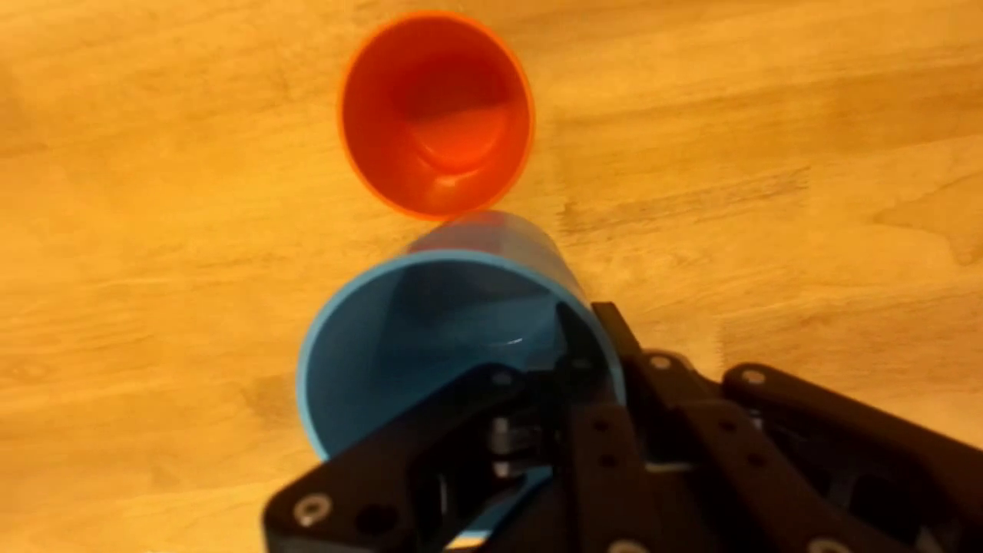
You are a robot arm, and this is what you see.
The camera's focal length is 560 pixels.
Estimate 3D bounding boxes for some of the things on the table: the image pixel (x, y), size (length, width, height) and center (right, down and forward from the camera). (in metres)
- orange plastic cup: [436, 118]; [0.079, 0.078, 0.080]; [-0.020, -0.073, 0.263] m

